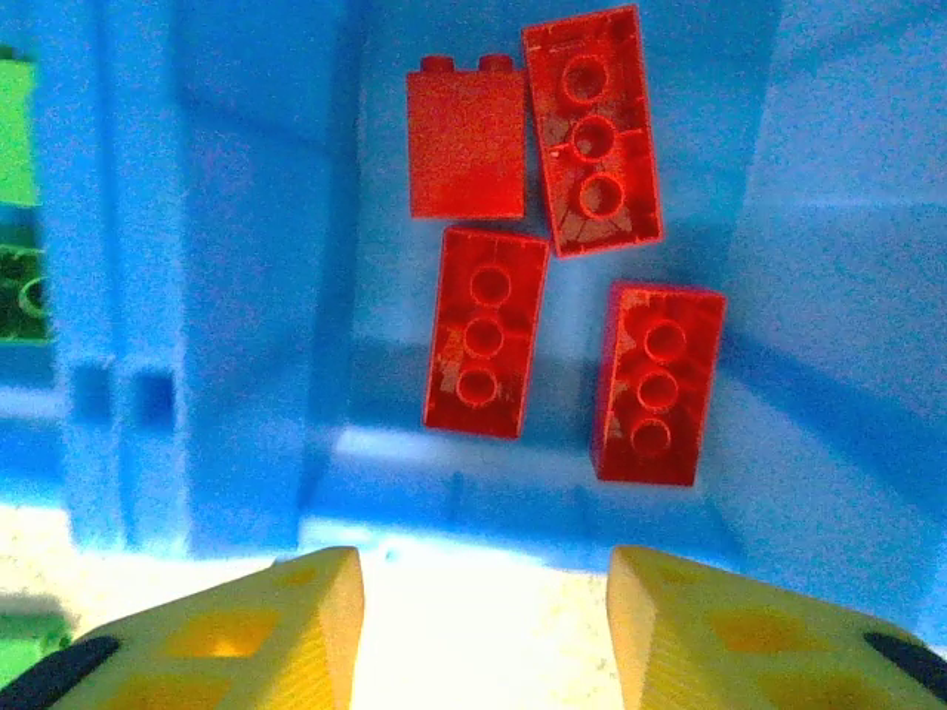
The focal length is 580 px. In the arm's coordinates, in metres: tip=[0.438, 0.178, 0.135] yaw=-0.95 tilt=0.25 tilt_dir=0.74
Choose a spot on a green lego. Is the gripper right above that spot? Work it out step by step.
Green lego: pixel (21, 281)
Going straight down, the gripper lands at: (490, 405)
Gap right in the image ≈ -0.150 m
Gap up in the image ≈ 0.041 m
Image right, in the arm's axes = (cos(yaw), sin(yaw)) = (cos(-0.95), sin(-0.95)) = (0.582, -0.813)
Image up, in the arm's axes = (-sin(yaw), cos(yaw)) = (0.813, 0.582)
Move = gap right * image right + gap up * image up = -0.150 * (0.582, -0.813) + 0.041 * (0.813, 0.582) = (-0.054, 0.146) m
Target = tip + move = (0.438, 0.178) + (-0.054, 0.146) = (0.384, 0.324) m
Distance to move = sqrt((-0.054)^2 + 0.146^2) = 0.156 m
Lined up (within 0.02 m)? 0.156 >= 0.02, so no
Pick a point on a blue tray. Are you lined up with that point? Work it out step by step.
Blue tray: pixel (225, 403)
Going straight down, the gripper lands at: (490, 405)
Gap right in the image ≈ -0.052 m
Gap up in the image ≈ 0.021 m
Image right, in the arm's axes = (cos(yaw), sin(yaw)) = (cos(-0.95), sin(-0.95)) = (0.582, -0.813)
Image up, in the arm's axes = (-sin(yaw), cos(yaw)) = (0.813, 0.582)
Move = gap right * image right + gap up * image up = -0.052 * (0.582, -0.813) + 0.021 * (0.813, 0.582) = (-0.013, 0.054) m
Target = tip + move = (0.438, 0.178) + (-0.013, 0.054) = (0.425, 0.232) m
Distance to move = sqrt((-0.013)^2 + 0.054^2) = 0.056 m
Lined up (within 0.02 m)? 0.056 >= 0.02, so no
